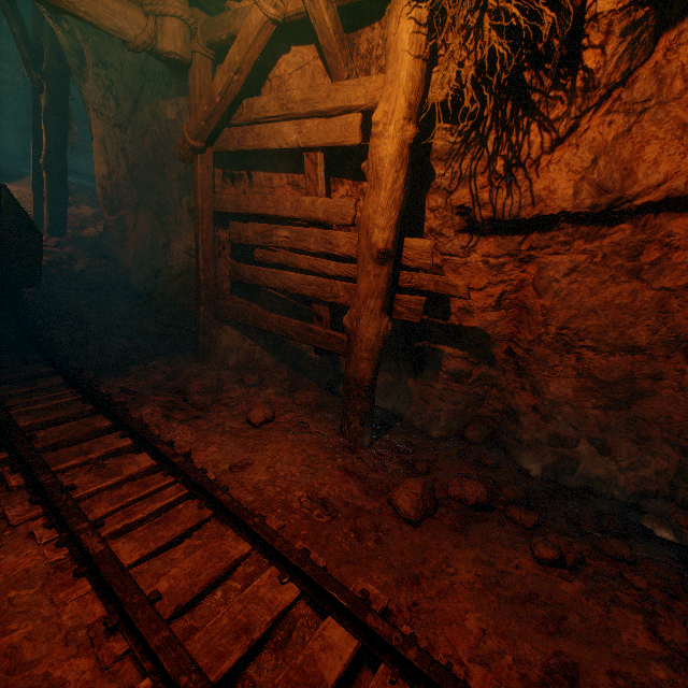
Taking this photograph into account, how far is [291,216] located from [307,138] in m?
0.76

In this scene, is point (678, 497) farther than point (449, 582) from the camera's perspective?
Yes

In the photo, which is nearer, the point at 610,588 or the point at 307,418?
the point at 610,588

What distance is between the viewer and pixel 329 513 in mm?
2531

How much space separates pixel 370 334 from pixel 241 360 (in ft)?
7.67

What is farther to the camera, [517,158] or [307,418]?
[307,418]

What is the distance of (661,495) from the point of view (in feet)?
10.1

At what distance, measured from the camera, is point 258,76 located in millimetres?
3883

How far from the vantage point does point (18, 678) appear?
1.45 metres

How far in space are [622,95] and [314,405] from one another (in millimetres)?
3767

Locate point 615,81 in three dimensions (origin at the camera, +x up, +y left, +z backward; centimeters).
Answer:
(171, -177, -224)

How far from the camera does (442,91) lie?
2.63 m

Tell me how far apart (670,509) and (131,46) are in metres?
6.69

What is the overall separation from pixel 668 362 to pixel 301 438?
3150 millimetres

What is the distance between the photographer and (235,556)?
2090 mm

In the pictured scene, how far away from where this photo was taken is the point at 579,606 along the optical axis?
2018 mm

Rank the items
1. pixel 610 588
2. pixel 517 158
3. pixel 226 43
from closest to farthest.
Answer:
pixel 610 588, pixel 517 158, pixel 226 43

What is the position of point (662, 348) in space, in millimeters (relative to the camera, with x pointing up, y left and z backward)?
(-38, -2523, -2723)

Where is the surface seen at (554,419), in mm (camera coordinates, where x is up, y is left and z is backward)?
(-725, -2012, -3293)

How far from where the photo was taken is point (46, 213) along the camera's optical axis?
6914 mm

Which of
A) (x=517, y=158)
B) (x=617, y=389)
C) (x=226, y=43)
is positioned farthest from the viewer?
(x=226, y=43)

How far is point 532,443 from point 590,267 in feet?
5.81

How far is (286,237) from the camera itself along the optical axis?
12.5ft
